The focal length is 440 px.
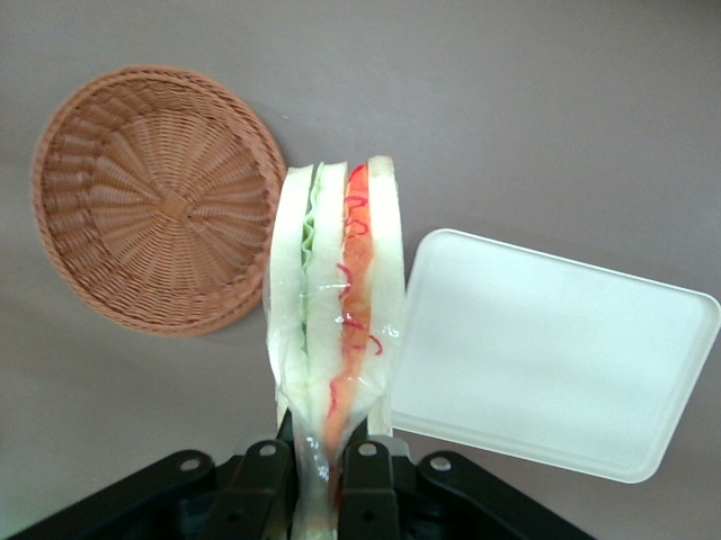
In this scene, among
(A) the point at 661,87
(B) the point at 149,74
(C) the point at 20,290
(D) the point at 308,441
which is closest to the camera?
(D) the point at 308,441

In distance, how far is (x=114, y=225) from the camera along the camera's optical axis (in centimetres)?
52.4

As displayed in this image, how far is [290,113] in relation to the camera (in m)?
0.50

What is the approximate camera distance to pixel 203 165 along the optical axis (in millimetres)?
501

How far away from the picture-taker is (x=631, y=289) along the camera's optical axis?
1.723 feet

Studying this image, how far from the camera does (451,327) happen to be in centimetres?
54.3

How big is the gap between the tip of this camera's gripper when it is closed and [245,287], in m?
0.36

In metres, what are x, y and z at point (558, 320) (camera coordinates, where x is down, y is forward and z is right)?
(0.054, 0.535, 0.239)

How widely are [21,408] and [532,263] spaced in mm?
699

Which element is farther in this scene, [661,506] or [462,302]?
[661,506]

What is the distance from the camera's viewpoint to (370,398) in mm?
129

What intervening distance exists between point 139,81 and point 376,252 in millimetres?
436

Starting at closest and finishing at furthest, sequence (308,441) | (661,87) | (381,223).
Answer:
(308,441) < (381,223) < (661,87)

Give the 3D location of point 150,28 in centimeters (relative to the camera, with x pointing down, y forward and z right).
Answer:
(-28.0, 49.0, -24.1)

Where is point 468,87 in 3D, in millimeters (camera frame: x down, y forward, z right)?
(-213, 489, 117)

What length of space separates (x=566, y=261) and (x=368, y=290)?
0.45 metres

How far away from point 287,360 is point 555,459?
562mm

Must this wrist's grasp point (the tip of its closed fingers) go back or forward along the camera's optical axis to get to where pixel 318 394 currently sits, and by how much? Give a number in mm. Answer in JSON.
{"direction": "back", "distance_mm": 35}

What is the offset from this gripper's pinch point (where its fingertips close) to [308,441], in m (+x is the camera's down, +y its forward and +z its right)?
(-0.005, -0.040, -0.004)

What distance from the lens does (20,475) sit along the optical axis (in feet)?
2.01

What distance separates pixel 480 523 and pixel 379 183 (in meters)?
0.12

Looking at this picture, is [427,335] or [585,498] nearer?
[427,335]

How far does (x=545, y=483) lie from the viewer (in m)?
0.58

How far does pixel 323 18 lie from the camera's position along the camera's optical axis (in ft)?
1.58

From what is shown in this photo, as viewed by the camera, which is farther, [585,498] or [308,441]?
[585,498]

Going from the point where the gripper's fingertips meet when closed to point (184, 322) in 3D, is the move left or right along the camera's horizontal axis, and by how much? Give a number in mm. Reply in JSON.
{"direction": "left", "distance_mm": 197}

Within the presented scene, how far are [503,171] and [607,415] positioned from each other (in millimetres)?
341
